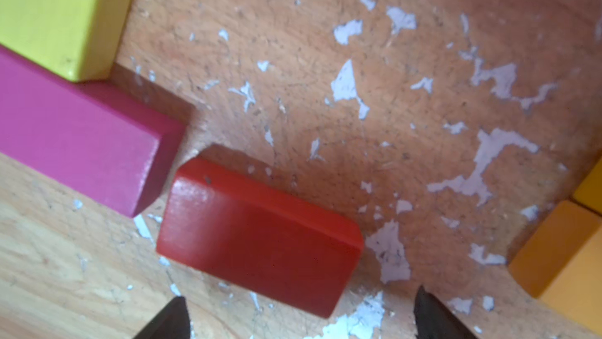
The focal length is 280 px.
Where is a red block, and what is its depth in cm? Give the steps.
Position in the image: (240, 230)
Edges: (168, 201), (350, 275)
Size in the image = √((350 - 168)² + (275 - 201)²) = 196 px
Real size ≈ 6.0 cm
Depth = focal length × real size / size in the image = 280 × 6.0 / 196 = 8.6 cm
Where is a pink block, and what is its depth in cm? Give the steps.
Position in the image: (82, 133)
Edges: (31, 168), (74, 84)
Size in the image = √((74 - 31)² + (168 - 84)²) = 94 px
Real size ≈ 2.9 cm
Depth = focal length × real size / size in the image = 280 × 2.9 / 94 = 8.6 cm
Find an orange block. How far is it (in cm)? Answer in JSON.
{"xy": [584, 267], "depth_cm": 8.2}
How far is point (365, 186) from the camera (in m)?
0.096
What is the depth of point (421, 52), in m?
0.085
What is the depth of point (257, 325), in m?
0.111
